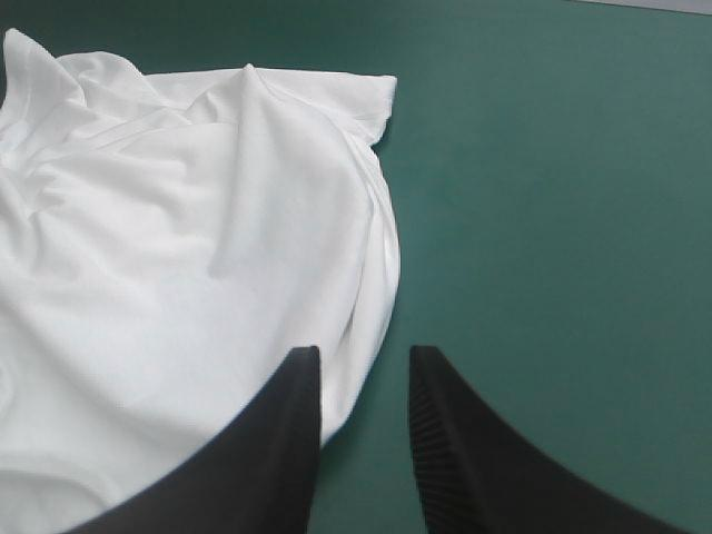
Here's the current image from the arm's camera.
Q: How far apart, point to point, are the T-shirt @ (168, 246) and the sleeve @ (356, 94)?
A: ~19.0 cm
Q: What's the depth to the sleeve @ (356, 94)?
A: Depth: 43.6 cm.
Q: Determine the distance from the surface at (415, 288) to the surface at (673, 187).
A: It comes to 20.3 cm.
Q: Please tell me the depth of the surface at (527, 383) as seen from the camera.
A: Somewhere near 29.8 cm.
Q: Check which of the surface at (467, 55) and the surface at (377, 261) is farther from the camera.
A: Farther: the surface at (467, 55)
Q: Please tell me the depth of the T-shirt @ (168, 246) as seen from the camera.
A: The depth is 35.1 cm.
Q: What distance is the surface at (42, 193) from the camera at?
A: About 37.2 cm.
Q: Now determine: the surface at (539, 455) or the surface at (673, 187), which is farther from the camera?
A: The surface at (673, 187).
